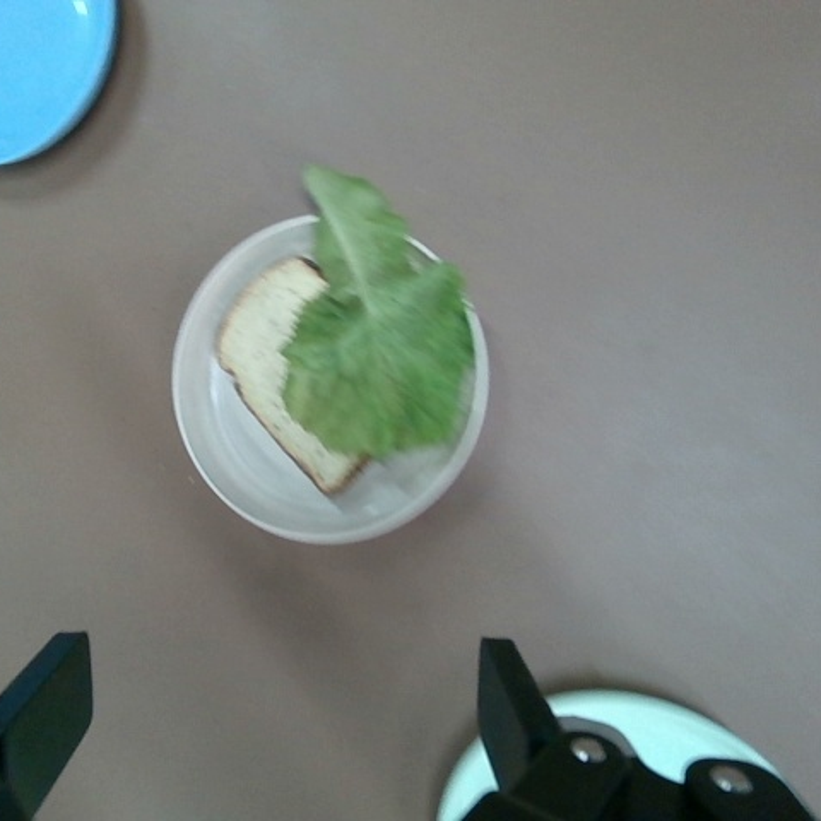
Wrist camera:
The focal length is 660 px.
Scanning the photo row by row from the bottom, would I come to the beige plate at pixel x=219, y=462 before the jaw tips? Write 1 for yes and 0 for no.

0.

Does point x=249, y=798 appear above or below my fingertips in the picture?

Point x=249, y=798 appears below the fingertips in the picture.

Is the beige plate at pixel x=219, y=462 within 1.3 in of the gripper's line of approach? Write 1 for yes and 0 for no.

0

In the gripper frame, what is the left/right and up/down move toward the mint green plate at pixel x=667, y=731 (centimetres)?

To center the mint green plate at pixel x=667, y=731 on the tool axis, the gripper moves 18.7 cm right and 12.7 cm down.

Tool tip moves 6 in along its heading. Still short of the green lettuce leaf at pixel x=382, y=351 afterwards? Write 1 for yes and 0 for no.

1

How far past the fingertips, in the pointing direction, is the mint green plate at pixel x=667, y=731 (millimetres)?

Along the gripper's pointing direction, the mint green plate at pixel x=667, y=731 lies ahead of the fingertips by 165 mm.

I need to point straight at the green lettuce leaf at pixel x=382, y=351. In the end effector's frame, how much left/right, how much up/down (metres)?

The in-plane displacement from the gripper axis to the green lettuce leaf at pixel x=382, y=351 amounts to 0.038 m right and 0.070 m up.

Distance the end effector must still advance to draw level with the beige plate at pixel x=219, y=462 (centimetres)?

The gripper's remaining advance to be level with the beige plate at pixel x=219, y=462 is 26.4 cm.

